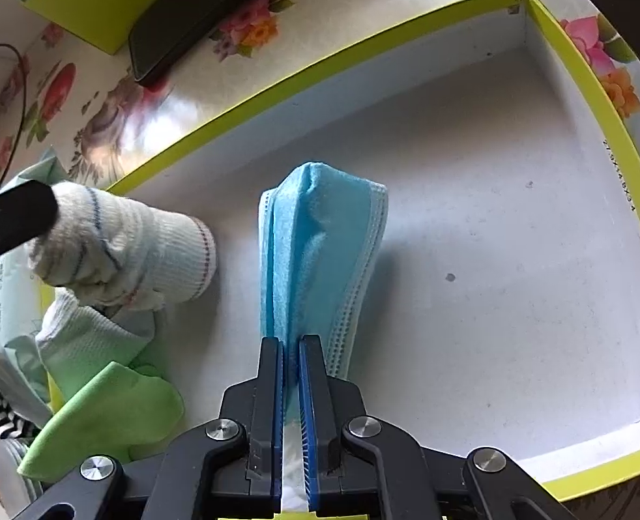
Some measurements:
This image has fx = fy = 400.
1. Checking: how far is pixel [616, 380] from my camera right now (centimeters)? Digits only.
10.0
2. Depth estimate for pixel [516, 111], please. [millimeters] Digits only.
127
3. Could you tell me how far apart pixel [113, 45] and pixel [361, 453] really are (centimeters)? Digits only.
33.7
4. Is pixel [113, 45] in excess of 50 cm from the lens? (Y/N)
N
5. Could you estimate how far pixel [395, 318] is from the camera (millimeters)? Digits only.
139
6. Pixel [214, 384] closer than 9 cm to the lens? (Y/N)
N
